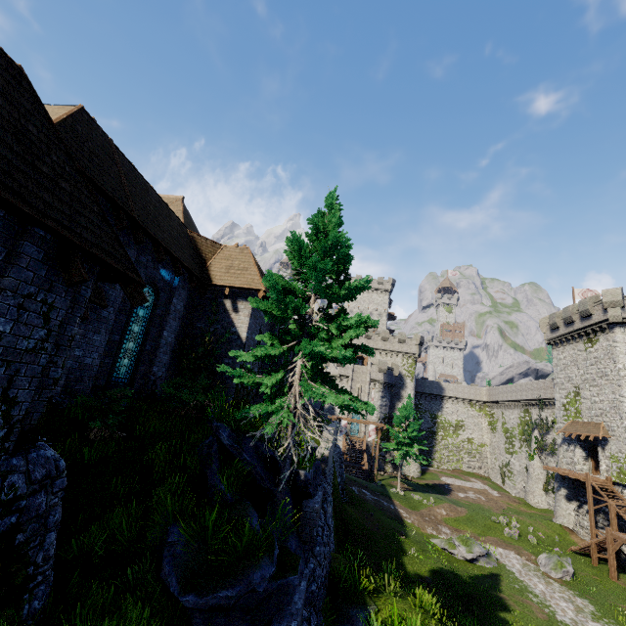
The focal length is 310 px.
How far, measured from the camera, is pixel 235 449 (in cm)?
804

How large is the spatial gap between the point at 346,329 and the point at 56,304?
6.72 metres

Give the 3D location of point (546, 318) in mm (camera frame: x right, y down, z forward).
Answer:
(29184, 673, 39156)

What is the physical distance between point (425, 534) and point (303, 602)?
2462 centimetres

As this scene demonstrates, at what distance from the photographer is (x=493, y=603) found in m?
17.1

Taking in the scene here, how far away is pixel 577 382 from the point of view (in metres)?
33.2

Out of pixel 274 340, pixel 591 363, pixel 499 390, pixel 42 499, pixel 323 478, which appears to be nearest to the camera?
pixel 42 499

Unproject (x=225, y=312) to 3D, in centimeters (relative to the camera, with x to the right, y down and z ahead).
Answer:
(-430, -2, 1538)

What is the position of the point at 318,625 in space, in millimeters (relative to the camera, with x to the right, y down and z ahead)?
(134, 7792, 7805)

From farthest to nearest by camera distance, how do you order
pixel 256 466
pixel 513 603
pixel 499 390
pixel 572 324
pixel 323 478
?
pixel 499 390
pixel 572 324
pixel 513 603
pixel 323 478
pixel 256 466

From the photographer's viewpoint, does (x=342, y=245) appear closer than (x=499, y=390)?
Yes

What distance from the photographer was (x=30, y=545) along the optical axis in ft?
15.5

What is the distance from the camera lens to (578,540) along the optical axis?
96.2 feet

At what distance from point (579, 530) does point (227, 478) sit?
39.7m

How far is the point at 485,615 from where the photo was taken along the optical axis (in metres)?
16.0

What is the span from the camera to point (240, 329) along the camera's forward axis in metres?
15.0

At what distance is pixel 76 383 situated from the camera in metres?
9.18

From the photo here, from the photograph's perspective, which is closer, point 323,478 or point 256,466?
point 256,466

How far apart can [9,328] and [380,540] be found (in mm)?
22260

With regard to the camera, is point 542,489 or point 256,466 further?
point 542,489

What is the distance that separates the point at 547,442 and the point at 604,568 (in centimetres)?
2000

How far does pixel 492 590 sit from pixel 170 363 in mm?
22480

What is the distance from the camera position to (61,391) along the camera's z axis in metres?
8.70
